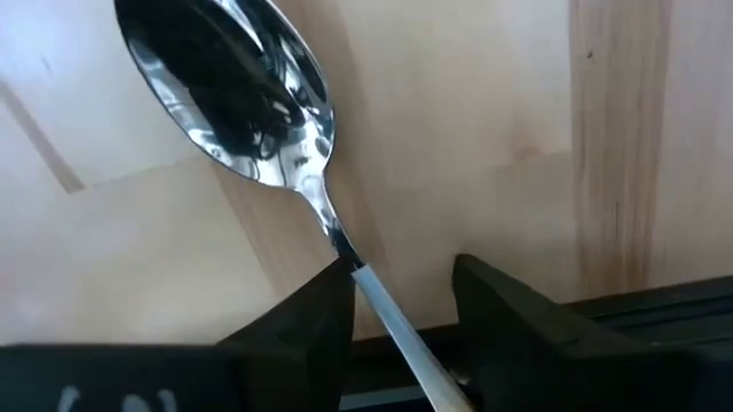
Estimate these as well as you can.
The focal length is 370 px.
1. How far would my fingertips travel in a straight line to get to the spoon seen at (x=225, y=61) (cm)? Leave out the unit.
7.3
